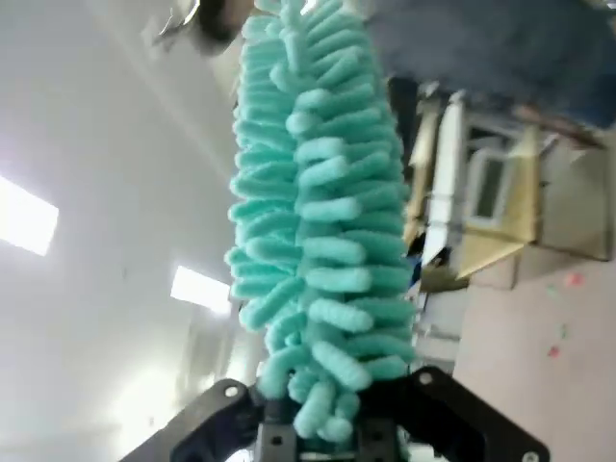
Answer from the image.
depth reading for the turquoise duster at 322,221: 10.7 centimetres
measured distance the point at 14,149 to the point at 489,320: 185.8 centimetres
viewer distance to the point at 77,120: 131.9 centimetres
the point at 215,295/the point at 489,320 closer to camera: The point at 489,320
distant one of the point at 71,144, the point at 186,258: The point at 186,258
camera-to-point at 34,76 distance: 100.4 centimetres
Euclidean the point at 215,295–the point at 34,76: 241.6 centimetres
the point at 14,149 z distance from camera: 102.8 centimetres
